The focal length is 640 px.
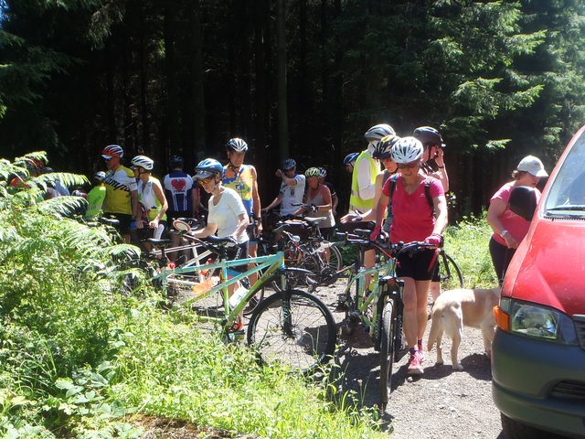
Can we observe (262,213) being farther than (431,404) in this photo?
Yes

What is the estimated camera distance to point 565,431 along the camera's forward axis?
3416 millimetres

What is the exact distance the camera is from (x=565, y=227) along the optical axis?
13.5 ft

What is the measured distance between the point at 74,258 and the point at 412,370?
124 inches

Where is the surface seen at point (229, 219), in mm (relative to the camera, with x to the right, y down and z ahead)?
(-703, 5, 7184)

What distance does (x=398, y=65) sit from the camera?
1733cm

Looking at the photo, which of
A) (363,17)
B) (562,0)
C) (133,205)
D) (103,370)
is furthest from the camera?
(562,0)

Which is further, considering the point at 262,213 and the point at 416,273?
the point at 262,213

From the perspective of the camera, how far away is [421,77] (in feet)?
57.2

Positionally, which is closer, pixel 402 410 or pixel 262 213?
pixel 402 410

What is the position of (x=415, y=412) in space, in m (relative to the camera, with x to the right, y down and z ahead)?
(0.99, 1.56, 5.15)

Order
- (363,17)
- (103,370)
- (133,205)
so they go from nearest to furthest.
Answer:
(103,370), (133,205), (363,17)

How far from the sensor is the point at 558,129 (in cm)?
2217

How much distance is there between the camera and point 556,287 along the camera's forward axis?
143 inches

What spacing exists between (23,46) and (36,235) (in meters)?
8.23

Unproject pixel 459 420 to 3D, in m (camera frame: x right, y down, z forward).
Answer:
(1.31, 1.58, 5.02)

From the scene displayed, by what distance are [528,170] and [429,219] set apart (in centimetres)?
123

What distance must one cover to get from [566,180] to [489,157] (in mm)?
20411

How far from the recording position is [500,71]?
67.3 feet

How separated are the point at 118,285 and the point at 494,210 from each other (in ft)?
12.2

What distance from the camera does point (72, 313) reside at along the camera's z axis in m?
4.92

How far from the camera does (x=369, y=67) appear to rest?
18.1 metres

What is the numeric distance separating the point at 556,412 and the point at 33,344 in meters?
3.50
